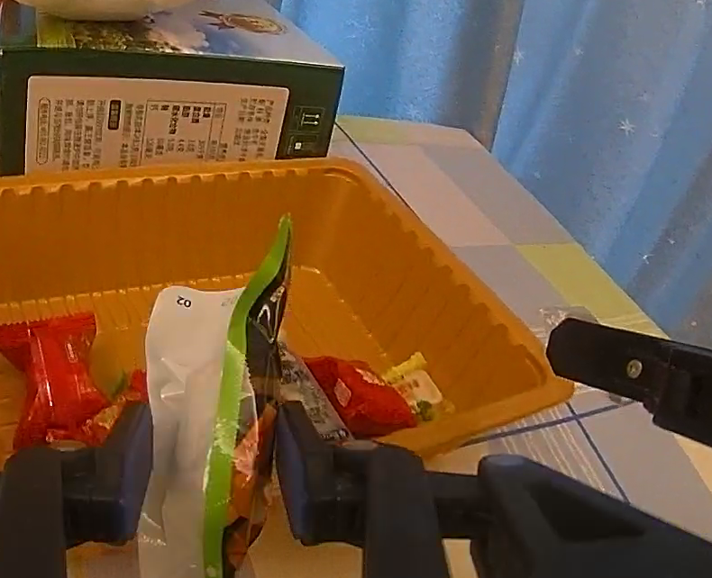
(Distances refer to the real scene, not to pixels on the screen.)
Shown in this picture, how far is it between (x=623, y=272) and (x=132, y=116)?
0.870m

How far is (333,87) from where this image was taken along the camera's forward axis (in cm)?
40.1

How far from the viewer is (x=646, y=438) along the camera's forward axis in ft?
1.337

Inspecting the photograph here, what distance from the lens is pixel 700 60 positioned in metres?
0.758

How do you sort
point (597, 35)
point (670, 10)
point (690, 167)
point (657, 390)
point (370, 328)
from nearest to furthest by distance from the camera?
point (657, 390)
point (370, 328)
point (670, 10)
point (597, 35)
point (690, 167)

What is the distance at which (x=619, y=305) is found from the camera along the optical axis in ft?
1.735

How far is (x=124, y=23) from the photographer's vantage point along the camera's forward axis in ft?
1.191

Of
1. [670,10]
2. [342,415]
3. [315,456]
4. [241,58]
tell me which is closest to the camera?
[315,456]

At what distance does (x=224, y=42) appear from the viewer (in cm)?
37.6

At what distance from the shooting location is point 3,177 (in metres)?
0.341

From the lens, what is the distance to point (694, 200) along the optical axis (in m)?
0.944

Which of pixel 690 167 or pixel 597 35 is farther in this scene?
pixel 690 167

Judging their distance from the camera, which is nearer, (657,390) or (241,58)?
(657,390)

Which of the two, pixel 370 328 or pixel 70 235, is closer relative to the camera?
pixel 70 235

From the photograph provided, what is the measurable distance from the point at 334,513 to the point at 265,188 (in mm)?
317

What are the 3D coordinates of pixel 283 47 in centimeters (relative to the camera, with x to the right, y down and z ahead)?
(-4.2, -15.1, 40.1)

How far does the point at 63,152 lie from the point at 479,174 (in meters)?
0.422

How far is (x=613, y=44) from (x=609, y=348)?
0.703m

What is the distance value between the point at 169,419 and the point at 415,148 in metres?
0.554

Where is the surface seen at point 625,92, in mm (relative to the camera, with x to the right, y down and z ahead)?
(353, -239, 784)

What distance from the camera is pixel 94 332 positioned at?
308 mm

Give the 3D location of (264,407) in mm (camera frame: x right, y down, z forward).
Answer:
(-19, 25, 138)

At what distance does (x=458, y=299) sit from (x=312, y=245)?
0.115 m
